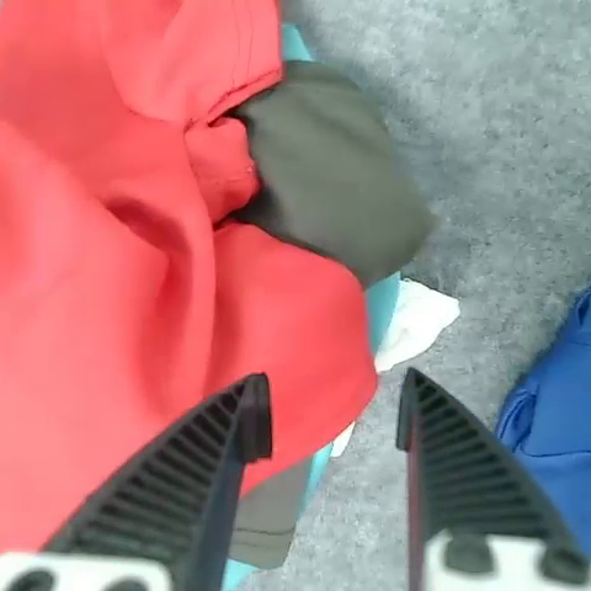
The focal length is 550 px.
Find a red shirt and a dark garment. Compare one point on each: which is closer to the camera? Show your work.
Red shirt: at (91, 298), depth ~ 13.4 cm
Dark garment: at (337, 197), depth ~ 17.8 cm
Compare the depths: 13.4 < 17.8
Answer: red shirt
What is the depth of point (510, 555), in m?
0.074
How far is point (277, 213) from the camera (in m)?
0.184
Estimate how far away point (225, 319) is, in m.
0.152
